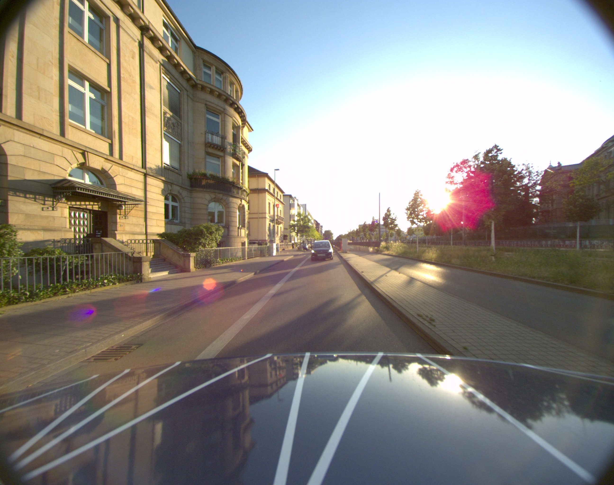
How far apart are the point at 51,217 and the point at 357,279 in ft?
39.5

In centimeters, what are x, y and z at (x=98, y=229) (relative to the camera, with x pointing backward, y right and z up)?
(-1194, -1164, 87)

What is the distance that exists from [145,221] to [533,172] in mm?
62693

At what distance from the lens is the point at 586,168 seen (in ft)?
121

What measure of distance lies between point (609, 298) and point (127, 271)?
13565mm

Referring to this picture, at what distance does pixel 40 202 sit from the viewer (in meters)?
7.82

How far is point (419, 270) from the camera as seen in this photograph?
36.8 ft

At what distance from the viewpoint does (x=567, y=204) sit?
20.2 m

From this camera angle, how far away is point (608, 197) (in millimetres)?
43322

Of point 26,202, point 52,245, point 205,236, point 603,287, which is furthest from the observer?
point 205,236

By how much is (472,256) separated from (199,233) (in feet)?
55.2

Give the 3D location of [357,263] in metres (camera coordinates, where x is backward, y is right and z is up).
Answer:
(-13.88, 3.16, -1.22)

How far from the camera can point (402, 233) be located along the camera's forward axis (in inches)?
2753

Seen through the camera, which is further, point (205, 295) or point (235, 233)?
point (235, 233)

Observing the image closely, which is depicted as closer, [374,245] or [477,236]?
[374,245]

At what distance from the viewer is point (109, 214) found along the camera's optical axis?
10381 mm

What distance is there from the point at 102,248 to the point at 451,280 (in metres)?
13.1

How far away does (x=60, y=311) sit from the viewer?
5044mm

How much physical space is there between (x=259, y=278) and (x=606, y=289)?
36.3ft

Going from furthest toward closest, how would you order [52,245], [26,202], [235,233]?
[235,233]
[52,245]
[26,202]

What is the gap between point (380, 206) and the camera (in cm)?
3742

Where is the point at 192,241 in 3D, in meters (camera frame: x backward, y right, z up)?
(-11.17, -5.99, 0.16)

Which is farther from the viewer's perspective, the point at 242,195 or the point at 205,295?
the point at 242,195
